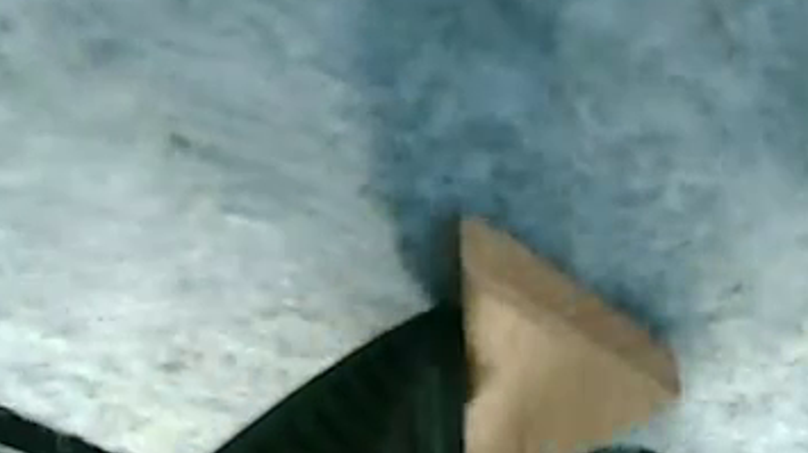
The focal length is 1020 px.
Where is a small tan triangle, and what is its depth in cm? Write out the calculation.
Pixel: (572, 374)
Endpoints: (469, 357), (669, 353)
Size in pixels = √((669 − 469)² + (357 − 353)²) = 200 px
Physical size ≈ 2.4 cm
Distance = focal length × physical size / size in pixels = 1020 × 2.4 / 200 = 12.2 cm
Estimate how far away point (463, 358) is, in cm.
11.4
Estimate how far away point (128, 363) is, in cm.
11.9
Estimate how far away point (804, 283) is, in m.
0.115
